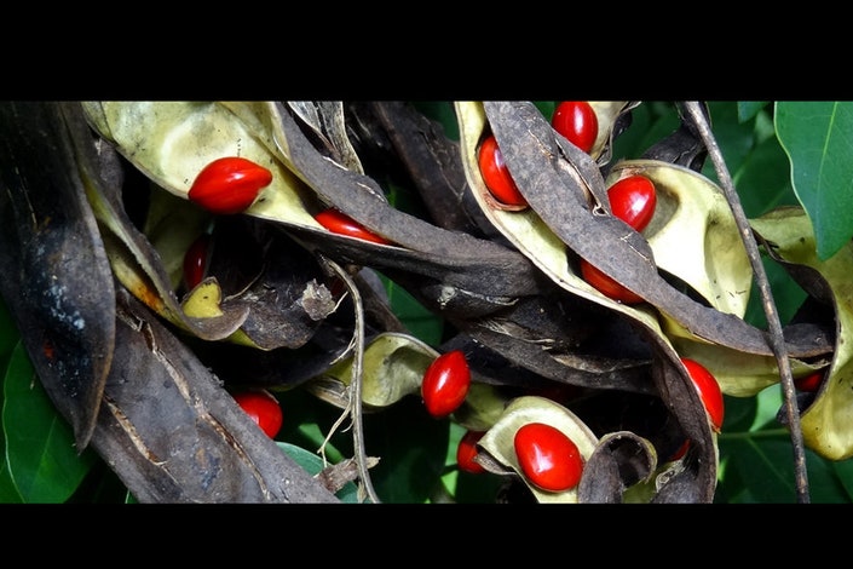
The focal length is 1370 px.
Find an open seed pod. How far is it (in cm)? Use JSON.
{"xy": [591, 245], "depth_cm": 14.3}
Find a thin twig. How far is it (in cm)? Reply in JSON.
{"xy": [764, 291], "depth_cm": 14.6}
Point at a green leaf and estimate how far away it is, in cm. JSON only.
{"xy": [840, 160], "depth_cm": 14.7}
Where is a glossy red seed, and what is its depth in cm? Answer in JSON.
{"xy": [229, 184], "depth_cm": 14.1}
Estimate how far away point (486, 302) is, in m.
0.150
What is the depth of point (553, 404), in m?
0.160
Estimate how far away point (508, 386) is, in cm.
16.9
